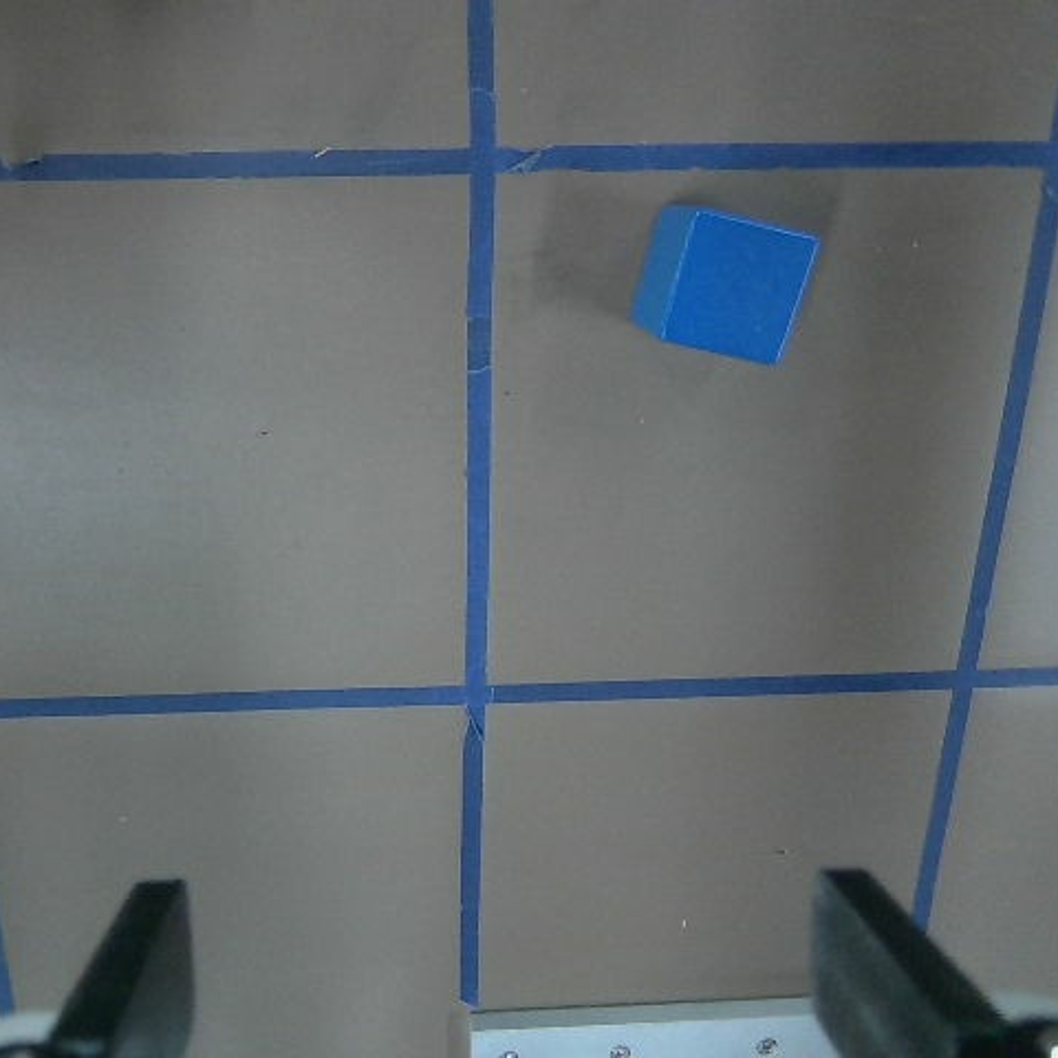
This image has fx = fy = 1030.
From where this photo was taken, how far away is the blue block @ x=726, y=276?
0.379 m

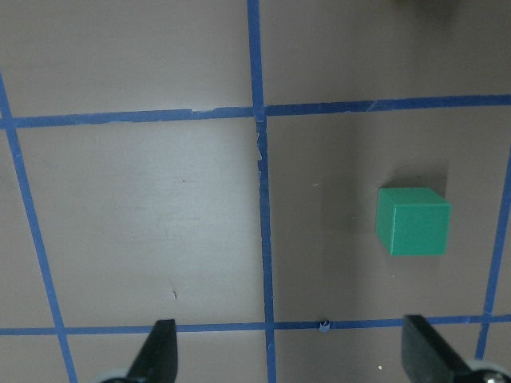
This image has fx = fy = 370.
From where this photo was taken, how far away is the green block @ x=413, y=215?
0.321 m

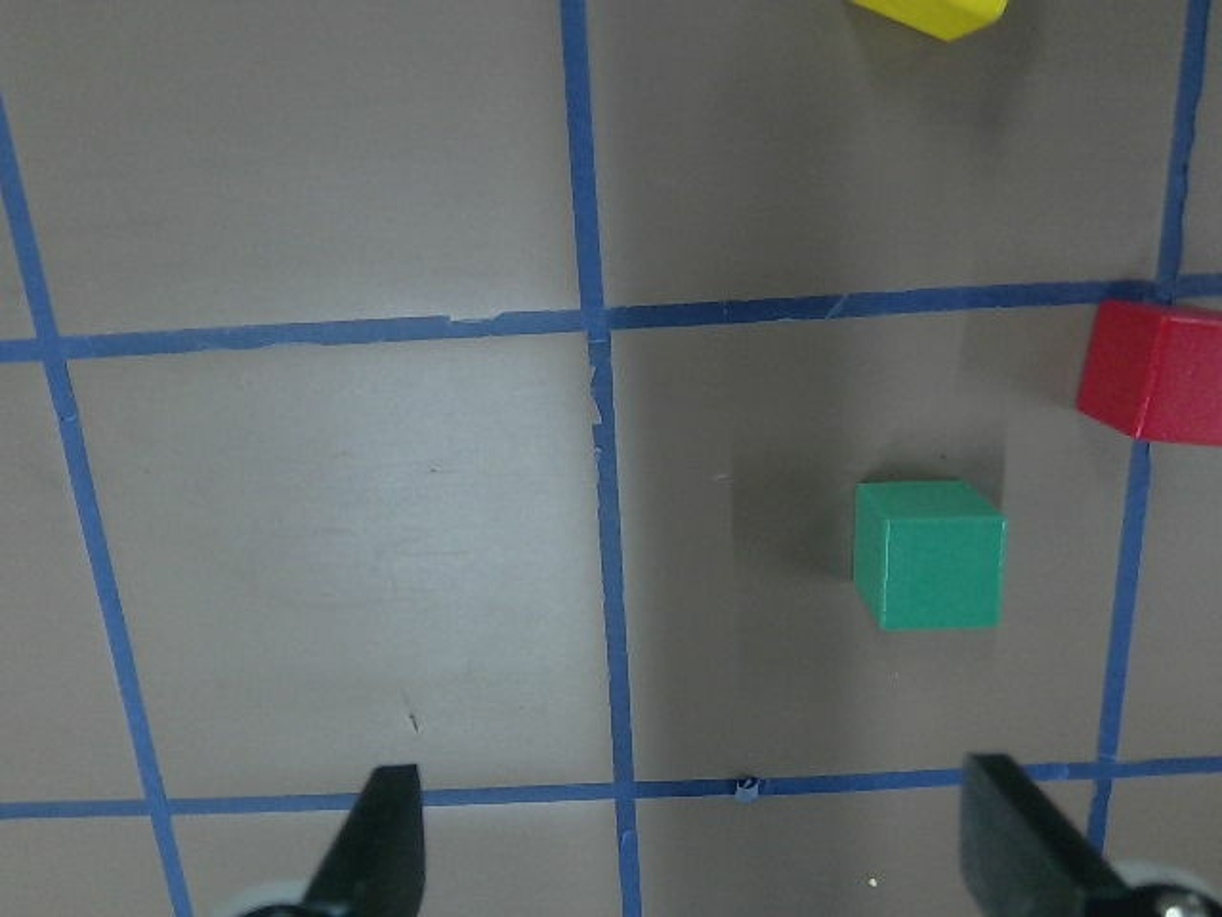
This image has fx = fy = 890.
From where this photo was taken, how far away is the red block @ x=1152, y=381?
0.338 m

